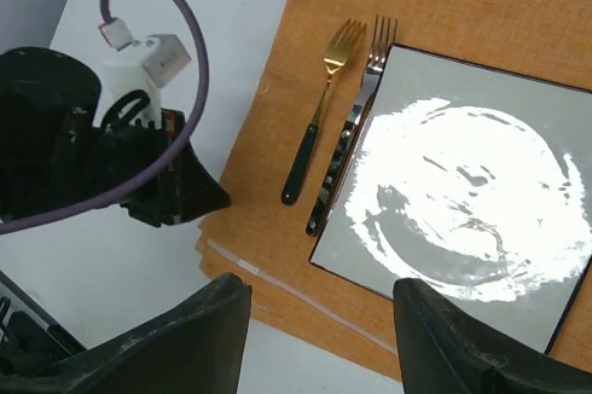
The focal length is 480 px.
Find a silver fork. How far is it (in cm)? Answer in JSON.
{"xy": [384, 33], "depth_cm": 44.6}
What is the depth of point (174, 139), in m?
0.38
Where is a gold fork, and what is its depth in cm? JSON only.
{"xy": [342, 46], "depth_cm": 45.8}
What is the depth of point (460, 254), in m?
0.40
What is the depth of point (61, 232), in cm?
62.6
